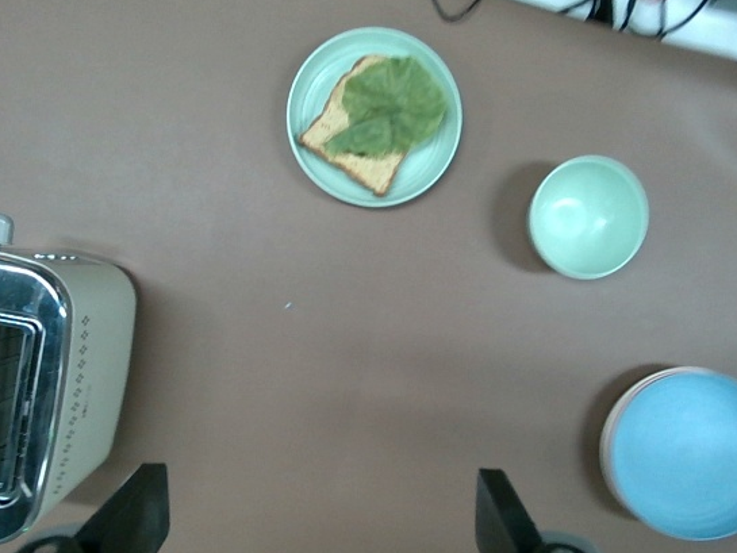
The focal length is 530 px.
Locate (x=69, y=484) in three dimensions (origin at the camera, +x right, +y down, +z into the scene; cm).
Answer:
(-29.3, 20.4, 49.4)

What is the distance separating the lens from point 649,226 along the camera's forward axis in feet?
2.172

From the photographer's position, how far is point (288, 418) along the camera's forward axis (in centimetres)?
62.2

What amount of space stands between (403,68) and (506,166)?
0.553ft

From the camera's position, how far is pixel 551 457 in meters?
0.653

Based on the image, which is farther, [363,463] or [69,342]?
[363,463]

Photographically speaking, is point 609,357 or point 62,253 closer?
point 62,253

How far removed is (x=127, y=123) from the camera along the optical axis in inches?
23.68

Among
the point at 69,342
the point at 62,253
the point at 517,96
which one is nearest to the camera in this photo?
the point at 69,342

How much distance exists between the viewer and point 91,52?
597 millimetres

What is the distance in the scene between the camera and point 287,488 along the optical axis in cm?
62.3

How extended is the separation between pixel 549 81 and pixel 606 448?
1.480 ft

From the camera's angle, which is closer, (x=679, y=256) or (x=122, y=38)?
(x=122, y=38)

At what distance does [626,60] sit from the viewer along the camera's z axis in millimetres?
657

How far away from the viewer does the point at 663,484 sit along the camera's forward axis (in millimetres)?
647

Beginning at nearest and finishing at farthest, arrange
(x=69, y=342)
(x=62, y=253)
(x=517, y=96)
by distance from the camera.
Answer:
(x=69, y=342), (x=62, y=253), (x=517, y=96)

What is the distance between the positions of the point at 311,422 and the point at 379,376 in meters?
0.099

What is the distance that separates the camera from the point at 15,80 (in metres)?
0.589

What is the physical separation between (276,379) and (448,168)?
326 mm

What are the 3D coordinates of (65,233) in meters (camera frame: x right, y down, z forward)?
(-0.350, -0.050, 0.596)

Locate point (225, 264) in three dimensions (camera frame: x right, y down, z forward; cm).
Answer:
(-16.9, -1.4, 61.3)

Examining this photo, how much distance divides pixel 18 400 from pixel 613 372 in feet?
2.124

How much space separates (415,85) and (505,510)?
560mm
